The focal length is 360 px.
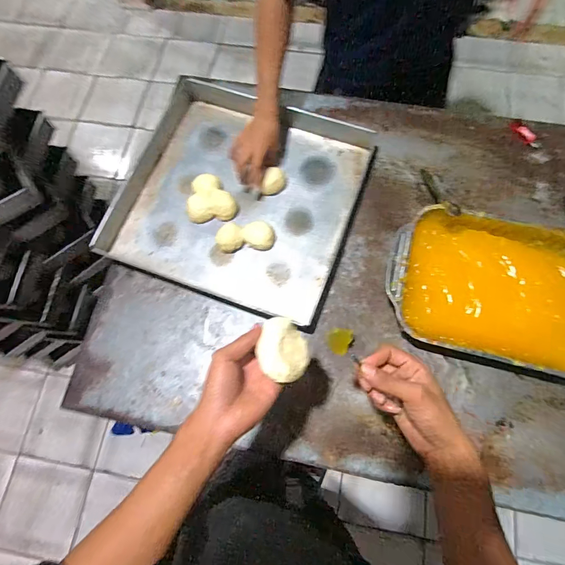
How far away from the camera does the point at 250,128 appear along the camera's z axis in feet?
2.374

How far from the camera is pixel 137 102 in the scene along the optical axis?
1856 millimetres

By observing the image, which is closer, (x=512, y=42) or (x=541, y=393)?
(x=541, y=393)

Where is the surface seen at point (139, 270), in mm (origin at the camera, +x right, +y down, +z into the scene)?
(-298, -25, 749)

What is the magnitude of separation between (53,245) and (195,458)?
85.6cm

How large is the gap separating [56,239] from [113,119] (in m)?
1.114

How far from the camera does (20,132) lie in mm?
806

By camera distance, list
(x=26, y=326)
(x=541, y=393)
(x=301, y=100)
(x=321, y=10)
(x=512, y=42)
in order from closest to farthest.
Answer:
(x=541, y=393), (x=321, y=10), (x=301, y=100), (x=26, y=326), (x=512, y=42)

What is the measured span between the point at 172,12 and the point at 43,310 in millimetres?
1785

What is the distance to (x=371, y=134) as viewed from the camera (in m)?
0.809

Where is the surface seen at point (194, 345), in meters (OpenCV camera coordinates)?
(-0.176, 0.125, 0.712)

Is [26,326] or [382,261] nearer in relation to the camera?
[382,261]

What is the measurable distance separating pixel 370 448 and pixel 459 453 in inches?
11.50

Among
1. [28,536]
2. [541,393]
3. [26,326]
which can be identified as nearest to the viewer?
[541,393]

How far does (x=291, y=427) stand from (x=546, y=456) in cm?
45.4

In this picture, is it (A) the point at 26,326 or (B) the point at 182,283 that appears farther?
(A) the point at 26,326

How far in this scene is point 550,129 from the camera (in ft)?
2.709

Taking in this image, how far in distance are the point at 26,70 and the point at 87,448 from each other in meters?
1.718

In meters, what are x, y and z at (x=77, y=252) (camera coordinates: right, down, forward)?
(-0.583, -0.085, 1.016)

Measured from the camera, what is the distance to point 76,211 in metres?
1.049

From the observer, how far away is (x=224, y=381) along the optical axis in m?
0.400

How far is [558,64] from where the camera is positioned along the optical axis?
184.6 cm

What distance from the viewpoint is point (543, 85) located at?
1.717 meters
